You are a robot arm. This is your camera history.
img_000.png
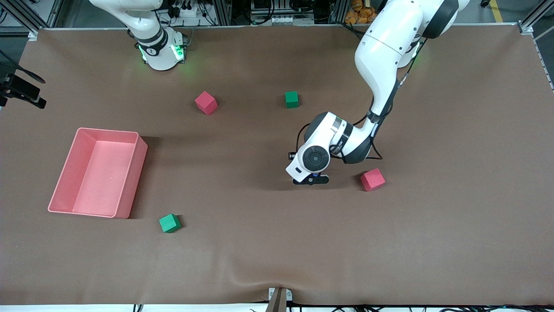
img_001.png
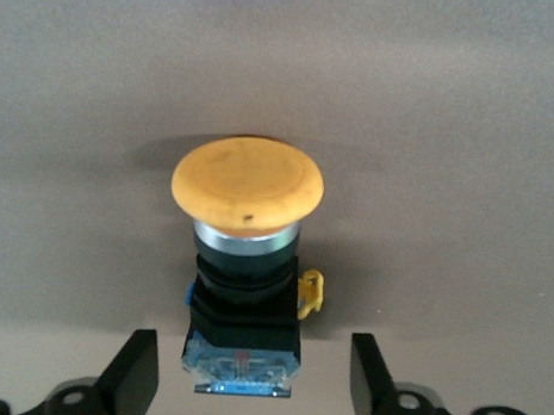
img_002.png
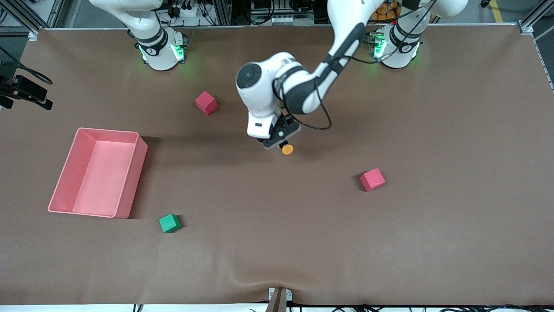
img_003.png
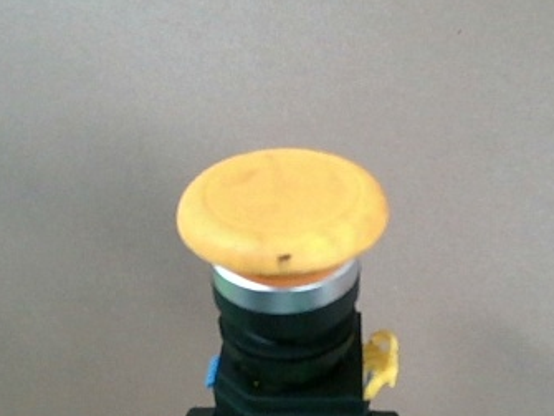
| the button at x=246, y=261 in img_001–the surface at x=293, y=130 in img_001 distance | 4.1 cm |
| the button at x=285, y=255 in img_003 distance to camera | 10.4 cm |
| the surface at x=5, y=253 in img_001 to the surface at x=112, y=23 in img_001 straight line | 9.3 cm |
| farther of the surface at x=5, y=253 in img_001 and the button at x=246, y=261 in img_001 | the surface at x=5, y=253 in img_001 |
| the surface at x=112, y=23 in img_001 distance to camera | 12.0 cm |
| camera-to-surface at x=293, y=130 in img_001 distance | 13.3 cm |
